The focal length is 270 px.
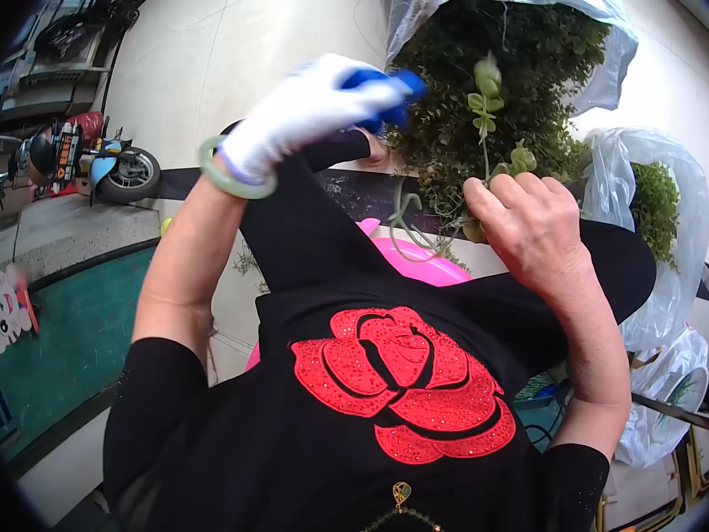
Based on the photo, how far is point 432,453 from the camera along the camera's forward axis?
16.2cm

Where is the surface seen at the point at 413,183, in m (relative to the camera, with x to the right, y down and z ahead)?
(0.160, -0.227, 0.711)

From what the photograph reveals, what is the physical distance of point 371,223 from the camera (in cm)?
75.4

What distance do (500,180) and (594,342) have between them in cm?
18.2

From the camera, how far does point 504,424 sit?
0.546 feet

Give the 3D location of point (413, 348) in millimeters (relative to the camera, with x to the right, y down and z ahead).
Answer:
(51, 72, 226)

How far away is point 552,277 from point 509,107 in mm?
456

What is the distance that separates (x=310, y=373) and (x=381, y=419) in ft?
0.200

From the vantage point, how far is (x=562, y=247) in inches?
6.45

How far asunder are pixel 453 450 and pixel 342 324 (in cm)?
16.5

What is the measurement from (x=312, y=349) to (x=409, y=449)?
0.353 feet

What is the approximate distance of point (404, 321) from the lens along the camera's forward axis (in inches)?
10.69

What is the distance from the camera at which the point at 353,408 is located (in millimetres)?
168

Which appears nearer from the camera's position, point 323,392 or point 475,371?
point 323,392

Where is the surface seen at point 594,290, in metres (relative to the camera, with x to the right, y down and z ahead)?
(0.209, 0.023, 0.168)

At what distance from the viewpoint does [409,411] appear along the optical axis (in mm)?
181

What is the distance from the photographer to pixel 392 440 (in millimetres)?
161

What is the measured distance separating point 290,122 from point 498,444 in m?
0.280

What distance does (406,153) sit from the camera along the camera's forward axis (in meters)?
0.639
